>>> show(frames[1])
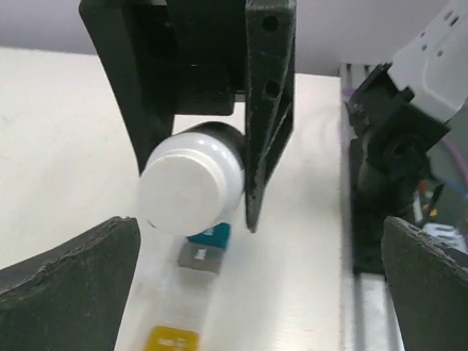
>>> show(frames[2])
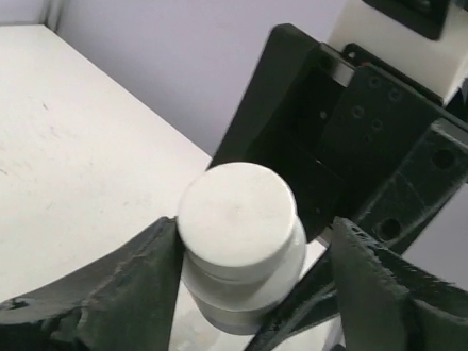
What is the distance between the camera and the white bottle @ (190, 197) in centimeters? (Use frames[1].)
I'd say 18.6 cm.
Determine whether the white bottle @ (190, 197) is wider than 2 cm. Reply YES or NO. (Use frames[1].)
YES.
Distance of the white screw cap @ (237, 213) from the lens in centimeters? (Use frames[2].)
Somewhere near 13.4 cm.
